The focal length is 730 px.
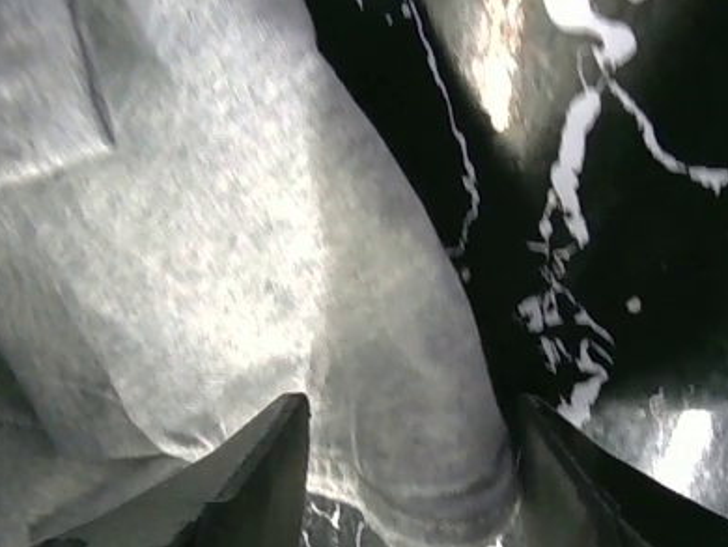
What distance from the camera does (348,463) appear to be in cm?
14.4

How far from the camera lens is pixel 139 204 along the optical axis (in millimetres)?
149

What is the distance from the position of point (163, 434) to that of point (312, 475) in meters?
0.045

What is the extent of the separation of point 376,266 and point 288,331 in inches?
1.12

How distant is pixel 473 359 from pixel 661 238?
38mm

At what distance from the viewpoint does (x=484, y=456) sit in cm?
13.1

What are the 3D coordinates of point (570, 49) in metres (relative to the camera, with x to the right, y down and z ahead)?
(0.031, -0.033, 0.108)

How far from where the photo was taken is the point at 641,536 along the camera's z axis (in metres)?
0.074

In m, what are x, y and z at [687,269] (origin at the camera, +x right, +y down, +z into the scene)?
(0.052, -0.001, 0.115)

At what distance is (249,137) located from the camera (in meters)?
0.128

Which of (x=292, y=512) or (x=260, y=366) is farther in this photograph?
(x=260, y=366)

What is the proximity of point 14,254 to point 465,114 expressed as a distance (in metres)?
0.107

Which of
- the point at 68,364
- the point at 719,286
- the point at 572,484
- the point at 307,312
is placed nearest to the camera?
the point at 572,484

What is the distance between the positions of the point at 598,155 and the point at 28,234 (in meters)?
0.121

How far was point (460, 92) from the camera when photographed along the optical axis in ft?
0.398

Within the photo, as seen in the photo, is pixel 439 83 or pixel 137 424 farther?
pixel 137 424

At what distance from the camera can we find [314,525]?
214mm

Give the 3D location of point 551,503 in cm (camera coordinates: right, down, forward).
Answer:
(2.8, 3.4, 10.4)

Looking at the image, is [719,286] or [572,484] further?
[719,286]

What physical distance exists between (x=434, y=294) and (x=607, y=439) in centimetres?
4.9

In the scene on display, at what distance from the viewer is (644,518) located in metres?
0.081

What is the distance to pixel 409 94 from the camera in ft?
0.415

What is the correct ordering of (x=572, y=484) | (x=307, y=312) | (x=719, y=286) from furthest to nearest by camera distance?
1. (x=307, y=312)
2. (x=719, y=286)
3. (x=572, y=484)
